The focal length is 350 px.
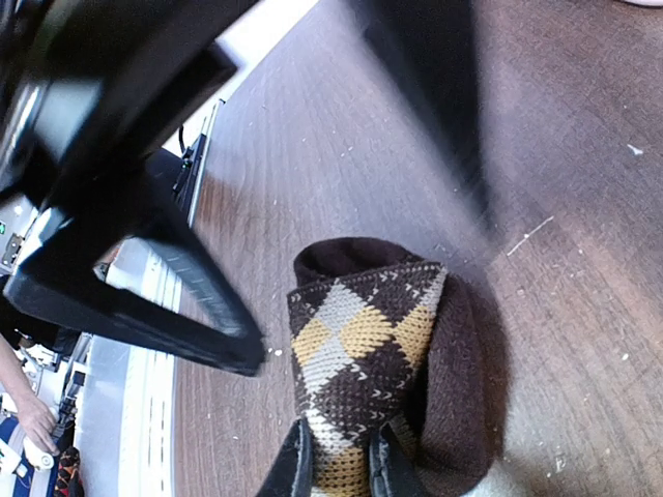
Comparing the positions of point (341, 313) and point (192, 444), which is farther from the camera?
point (192, 444)

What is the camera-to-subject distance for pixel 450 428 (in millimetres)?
76

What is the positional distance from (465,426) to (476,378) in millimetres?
13

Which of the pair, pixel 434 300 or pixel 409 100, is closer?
pixel 434 300

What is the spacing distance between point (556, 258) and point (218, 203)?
0.269m

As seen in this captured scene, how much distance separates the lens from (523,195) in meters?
0.096

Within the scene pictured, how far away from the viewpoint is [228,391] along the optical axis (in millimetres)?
168

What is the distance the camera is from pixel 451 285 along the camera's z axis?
9.8cm

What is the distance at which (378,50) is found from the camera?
0.201 metres

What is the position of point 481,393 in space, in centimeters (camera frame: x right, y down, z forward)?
(3.8, 3.9, 8.1)

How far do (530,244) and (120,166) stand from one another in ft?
0.414

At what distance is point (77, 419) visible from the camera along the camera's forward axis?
524 mm

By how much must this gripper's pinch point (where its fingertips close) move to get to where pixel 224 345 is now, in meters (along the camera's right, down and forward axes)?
(-0.034, -0.026, 0.004)

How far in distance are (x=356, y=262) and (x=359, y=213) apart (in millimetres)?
43

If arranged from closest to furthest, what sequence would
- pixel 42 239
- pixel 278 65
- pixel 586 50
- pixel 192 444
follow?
1. pixel 42 239
2. pixel 586 50
3. pixel 192 444
4. pixel 278 65

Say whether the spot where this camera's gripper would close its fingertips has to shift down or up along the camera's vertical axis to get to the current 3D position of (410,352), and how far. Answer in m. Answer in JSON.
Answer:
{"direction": "up", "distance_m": 0.029}

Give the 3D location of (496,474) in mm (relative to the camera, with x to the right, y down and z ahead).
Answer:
(40, 57, 69)

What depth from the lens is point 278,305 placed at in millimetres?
165

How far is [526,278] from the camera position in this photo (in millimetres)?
87

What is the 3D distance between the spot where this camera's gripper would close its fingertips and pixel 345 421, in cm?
2.4

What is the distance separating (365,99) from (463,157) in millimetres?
87

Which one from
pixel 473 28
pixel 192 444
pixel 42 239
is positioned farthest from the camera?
pixel 192 444

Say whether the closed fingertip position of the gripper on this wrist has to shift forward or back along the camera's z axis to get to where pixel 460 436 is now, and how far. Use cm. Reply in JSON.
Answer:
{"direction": "back", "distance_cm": 1.7}

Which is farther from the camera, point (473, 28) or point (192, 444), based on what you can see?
point (192, 444)

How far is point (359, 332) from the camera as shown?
0.280 feet

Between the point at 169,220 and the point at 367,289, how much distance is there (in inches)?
2.63

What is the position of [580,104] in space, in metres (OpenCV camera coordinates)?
(0.080, -0.047, 0.089)
